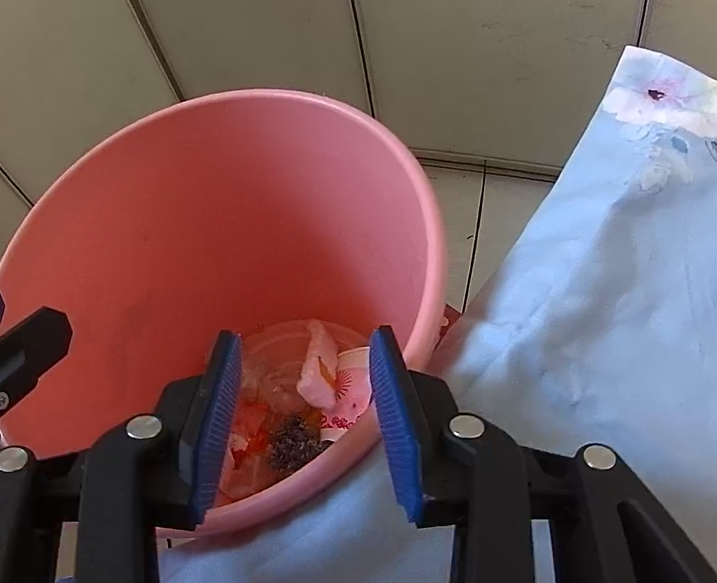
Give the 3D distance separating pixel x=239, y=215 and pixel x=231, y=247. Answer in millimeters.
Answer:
about 31 millimeters
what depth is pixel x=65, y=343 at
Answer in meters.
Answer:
about 0.127 meters
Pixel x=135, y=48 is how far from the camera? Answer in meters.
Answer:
about 0.624 meters
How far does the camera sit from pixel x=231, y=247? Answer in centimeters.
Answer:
about 31.6 centimeters
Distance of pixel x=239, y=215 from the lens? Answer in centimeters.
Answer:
about 29.4 centimeters
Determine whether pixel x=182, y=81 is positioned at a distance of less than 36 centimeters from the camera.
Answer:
no
